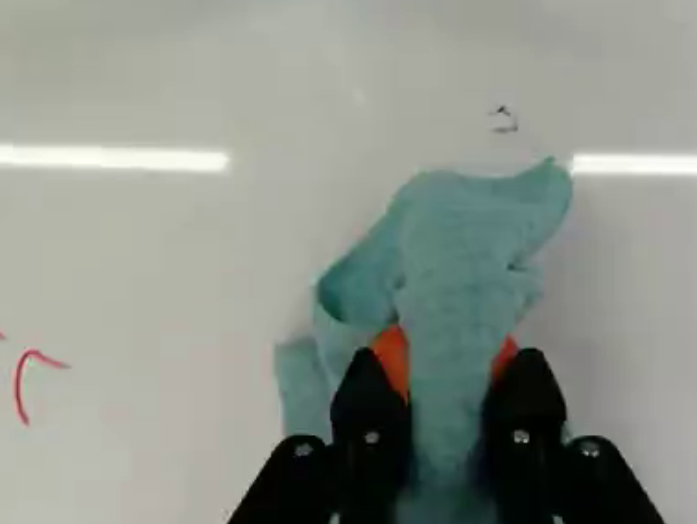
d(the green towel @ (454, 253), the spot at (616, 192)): 14.7 centimeters
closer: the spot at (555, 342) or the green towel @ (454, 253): the green towel @ (454, 253)
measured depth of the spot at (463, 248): 14.1 centimeters
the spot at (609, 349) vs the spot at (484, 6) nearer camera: the spot at (609, 349)
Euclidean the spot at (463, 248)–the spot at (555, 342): 11.3 centimeters
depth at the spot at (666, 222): 21.6 centimeters
